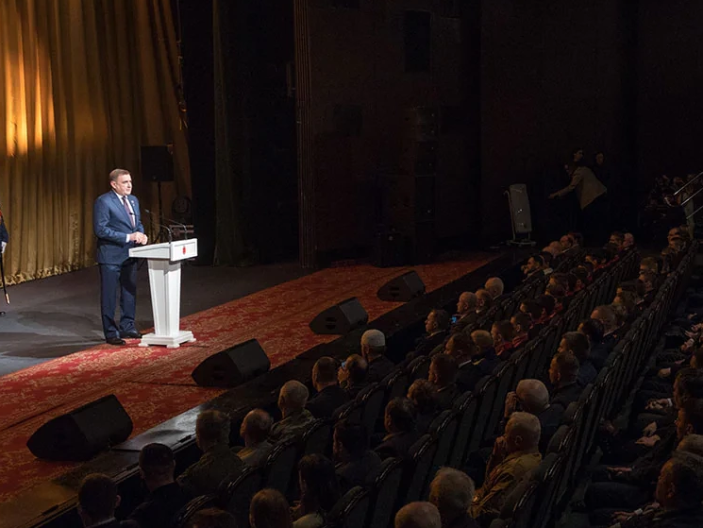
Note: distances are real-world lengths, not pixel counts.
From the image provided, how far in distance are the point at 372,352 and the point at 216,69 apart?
20.6ft

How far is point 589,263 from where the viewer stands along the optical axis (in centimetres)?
927

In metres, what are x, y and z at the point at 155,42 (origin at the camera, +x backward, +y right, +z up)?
(-12.55, -2.06, 2.36)

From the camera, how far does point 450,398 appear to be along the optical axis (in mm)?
4978

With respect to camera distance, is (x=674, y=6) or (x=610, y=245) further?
(x=674, y=6)

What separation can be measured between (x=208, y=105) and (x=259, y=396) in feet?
20.7

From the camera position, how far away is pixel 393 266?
11.8 meters

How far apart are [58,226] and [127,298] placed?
386cm

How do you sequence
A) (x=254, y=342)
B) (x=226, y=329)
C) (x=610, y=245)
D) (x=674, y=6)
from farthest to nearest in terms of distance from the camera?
(x=674, y=6) > (x=610, y=245) > (x=226, y=329) > (x=254, y=342)

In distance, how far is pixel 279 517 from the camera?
3.22 m

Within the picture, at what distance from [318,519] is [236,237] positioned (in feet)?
28.0

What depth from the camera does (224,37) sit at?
1152cm

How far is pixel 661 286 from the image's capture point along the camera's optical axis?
7.26 metres

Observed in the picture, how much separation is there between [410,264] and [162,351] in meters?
4.65

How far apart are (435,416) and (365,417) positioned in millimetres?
680

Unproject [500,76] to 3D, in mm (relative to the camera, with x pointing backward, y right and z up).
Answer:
(-13409, 1790, 2253)

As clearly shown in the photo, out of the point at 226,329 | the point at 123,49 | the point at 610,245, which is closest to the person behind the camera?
the point at 226,329

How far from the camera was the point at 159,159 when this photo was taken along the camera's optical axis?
11641 millimetres

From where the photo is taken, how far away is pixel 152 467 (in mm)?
3831

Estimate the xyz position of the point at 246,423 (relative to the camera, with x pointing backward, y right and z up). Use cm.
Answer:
(-451, -40, -62)

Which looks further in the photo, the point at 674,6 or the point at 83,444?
the point at 674,6

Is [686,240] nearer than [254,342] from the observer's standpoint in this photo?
No

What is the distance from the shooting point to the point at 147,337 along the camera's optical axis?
7923mm
